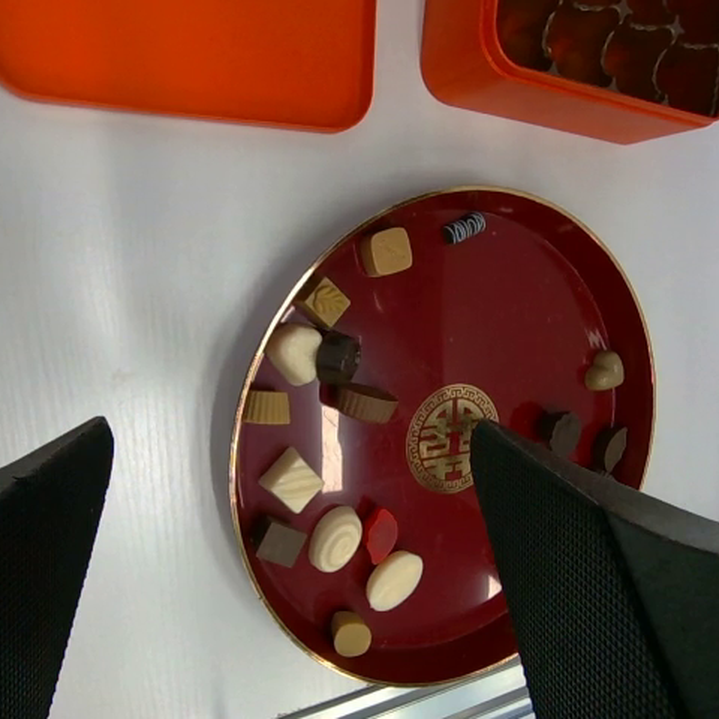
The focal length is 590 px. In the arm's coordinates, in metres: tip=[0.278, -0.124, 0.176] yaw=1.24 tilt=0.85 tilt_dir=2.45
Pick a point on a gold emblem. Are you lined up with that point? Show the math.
Gold emblem: pixel (448, 438)
Where the gripper would land, going straight down: (174, 368)
Error right in the picture ≈ 0.168 m
Error up in the picture ≈ -0.049 m
Picture right, in the arm's axes = (cos(yaw), sin(yaw)) = (cos(1.24), sin(1.24)) = (0.325, 0.946)
Picture up, in the arm's axes = (-sin(yaw), cos(yaw)) = (-0.946, 0.325)
Move = error right * picture right + error up * picture up = 0.168 * (0.325, 0.946) + (-0.049) * (-0.946, 0.325) = (0.101, 0.143) m
New position = tip + move = (0.278, -0.124) + (0.101, 0.143) = (0.379, 0.019) m
Length of the move = sqrt(0.101^2 + 0.143^2) = 0.175 m
Lined up (within 0.02 m)? 0.175 >= 0.02, so no
